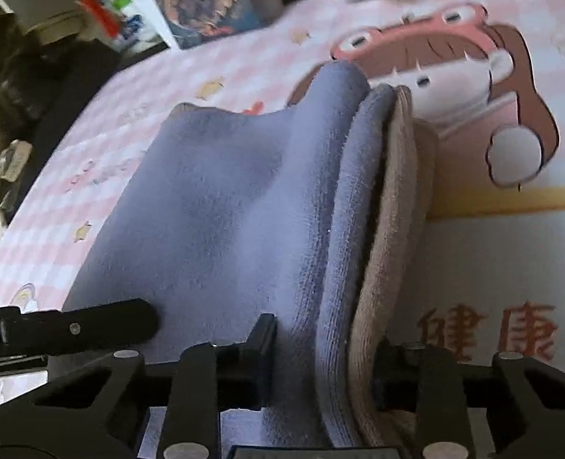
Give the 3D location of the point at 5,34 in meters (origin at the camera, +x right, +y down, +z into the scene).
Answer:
(-0.508, -0.345, 0.625)

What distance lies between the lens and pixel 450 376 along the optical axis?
3.16 inches

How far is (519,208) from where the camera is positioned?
0.196 metres

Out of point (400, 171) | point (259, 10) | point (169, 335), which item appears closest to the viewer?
point (400, 171)

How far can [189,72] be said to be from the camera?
0.511 metres

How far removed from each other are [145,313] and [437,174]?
0.170 metres

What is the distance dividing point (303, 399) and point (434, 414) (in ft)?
0.151

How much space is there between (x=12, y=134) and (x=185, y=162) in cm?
61.6

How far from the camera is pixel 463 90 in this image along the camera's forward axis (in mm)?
261

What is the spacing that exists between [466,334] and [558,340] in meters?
0.041

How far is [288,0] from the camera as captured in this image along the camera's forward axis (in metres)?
0.497

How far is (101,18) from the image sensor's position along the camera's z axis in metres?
0.638

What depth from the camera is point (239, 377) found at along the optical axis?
0.294 feet

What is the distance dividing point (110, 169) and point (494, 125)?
39.4 centimetres

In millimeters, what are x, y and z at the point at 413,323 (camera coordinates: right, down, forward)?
(60, 43, 193)

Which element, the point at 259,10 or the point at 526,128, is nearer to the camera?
the point at 526,128

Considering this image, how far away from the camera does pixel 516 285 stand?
176 mm

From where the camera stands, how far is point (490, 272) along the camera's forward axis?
18.6 centimetres

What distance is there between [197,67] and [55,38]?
41.6 cm

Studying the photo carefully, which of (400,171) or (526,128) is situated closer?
(400,171)

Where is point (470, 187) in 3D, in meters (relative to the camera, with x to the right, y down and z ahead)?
(0.099, -0.022, 0.218)

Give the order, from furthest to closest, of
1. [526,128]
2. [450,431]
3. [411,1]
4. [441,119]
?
[411,1], [441,119], [526,128], [450,431]
